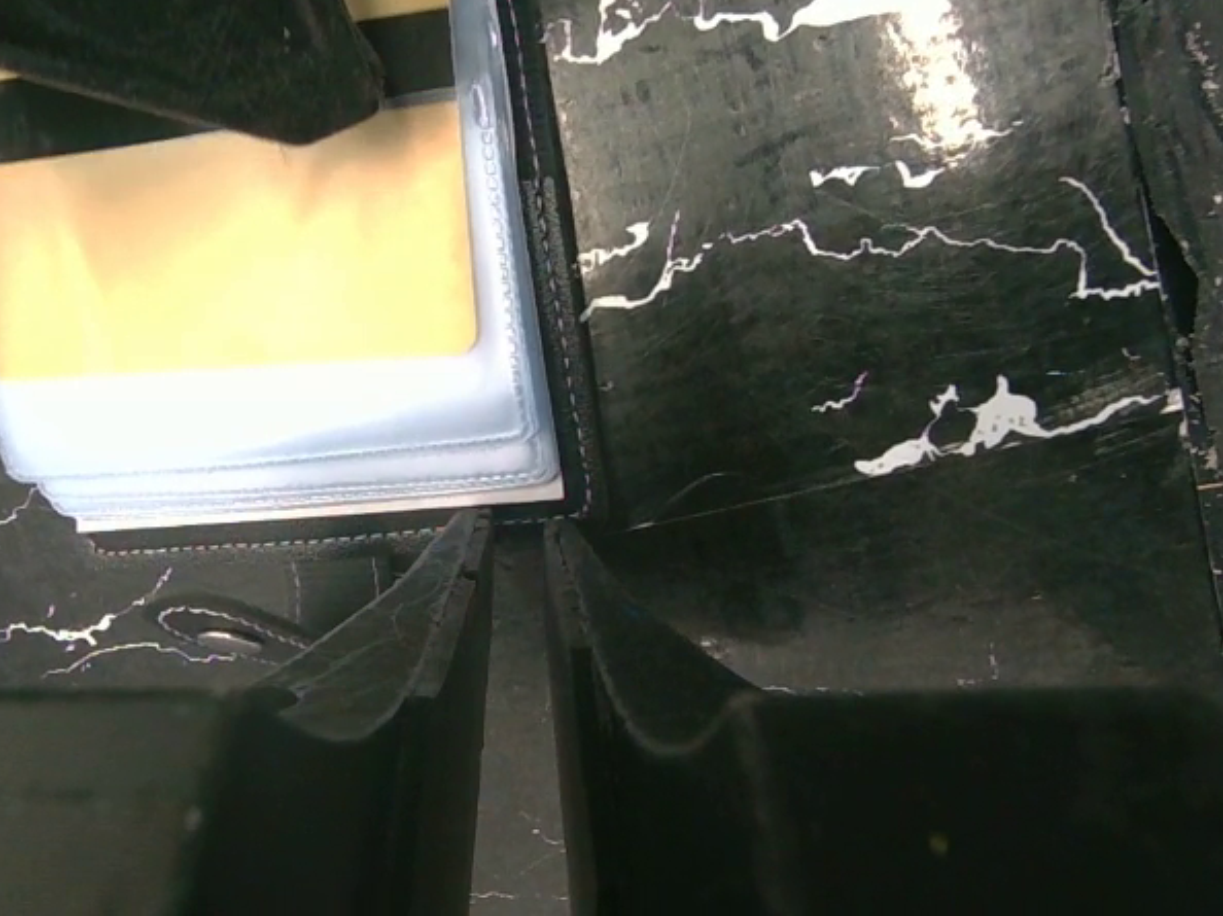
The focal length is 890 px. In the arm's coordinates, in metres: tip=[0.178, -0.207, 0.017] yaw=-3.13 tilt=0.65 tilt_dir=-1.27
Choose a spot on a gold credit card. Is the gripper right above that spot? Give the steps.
Gold credit card: pixel (182, 248)
Spot straight below the gripper: (517, 528)
Error right in the picture: about -0.049 m
Error up in the picture: about 0.048 m
Picture right, in the arm's axes = (cos(yaw), sin(yaw)) = (cos(-3.13), sin(-3.13)) = (-1.000, -0.012)
Picture up, in the arm's axes = (-sin(yaw), cos(yaw)) = (0.012, -1.000)
Move = error right * picture right + error up * picture up = -0.049 * (-1.000, -0.012) + 0.048 * (0.012, -1.000) = (0.050, -0.047) m
Target = tip + move = (0.178, -0.207) + (0.050, -0.047) = (0.228, -0.254) m
Distance to move = sqrt(0.050^2 + (-0.047)^2) = 0.069 m
Lined up (within 0.02 m)? 0.069 >= 0.02, so no
